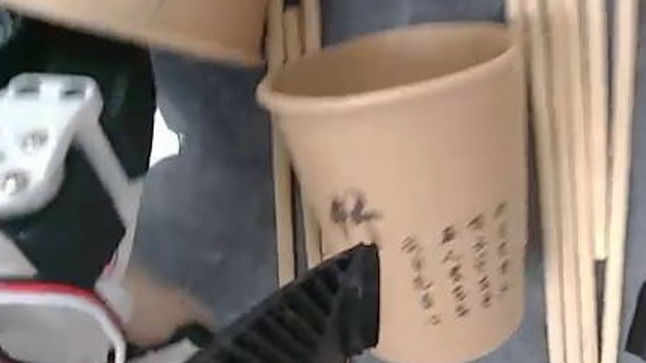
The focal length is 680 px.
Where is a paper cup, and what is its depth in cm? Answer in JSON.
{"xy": [399, 122], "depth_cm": 16.2}
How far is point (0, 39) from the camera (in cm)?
16.6
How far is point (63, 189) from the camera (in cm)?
15.3
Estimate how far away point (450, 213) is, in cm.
17.6
